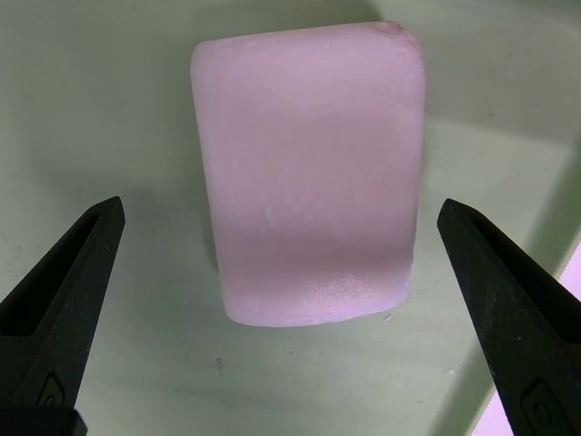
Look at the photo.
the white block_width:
5.8cm
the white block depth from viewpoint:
10.9cm
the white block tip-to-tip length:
8.5cm
